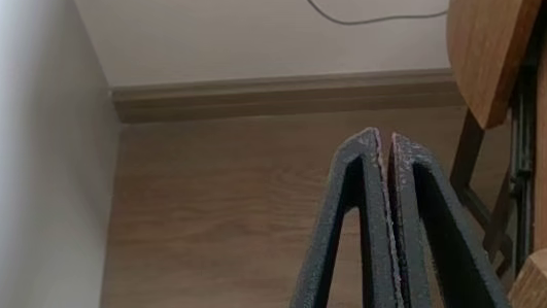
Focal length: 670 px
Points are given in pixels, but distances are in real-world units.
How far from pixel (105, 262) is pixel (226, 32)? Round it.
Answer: It comes to 0.35 m.
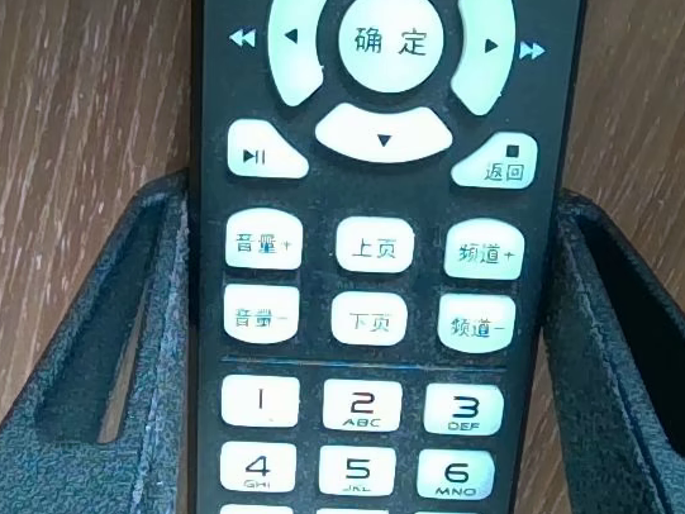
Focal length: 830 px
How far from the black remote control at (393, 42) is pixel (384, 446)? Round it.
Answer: It comes to 0.06 m.
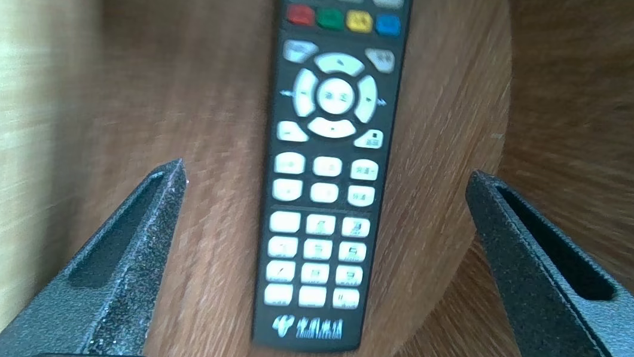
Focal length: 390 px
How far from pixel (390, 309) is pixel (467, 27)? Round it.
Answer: It comes to 0.14 m.
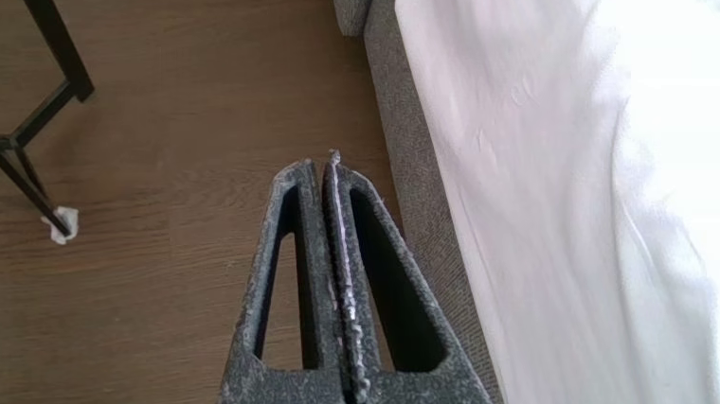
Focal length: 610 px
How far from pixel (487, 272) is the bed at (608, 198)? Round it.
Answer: It comes to 0.16 m.
